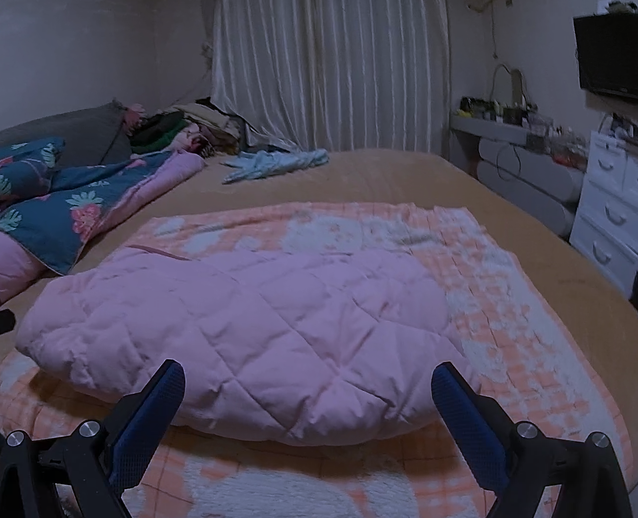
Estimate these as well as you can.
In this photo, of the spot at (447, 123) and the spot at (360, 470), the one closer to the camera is the spot at (360, 470).
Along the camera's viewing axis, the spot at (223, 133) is 2.26 metres out.
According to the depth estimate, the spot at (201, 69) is 2.47 metres from the camera.
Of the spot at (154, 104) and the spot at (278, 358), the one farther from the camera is the spot at (154, 104).
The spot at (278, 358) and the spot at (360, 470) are 0.13 metres apart.
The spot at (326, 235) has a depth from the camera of 0.71 metres.
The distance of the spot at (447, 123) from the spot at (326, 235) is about 2.60 metres.
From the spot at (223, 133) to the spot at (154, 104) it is 1.06 metres.
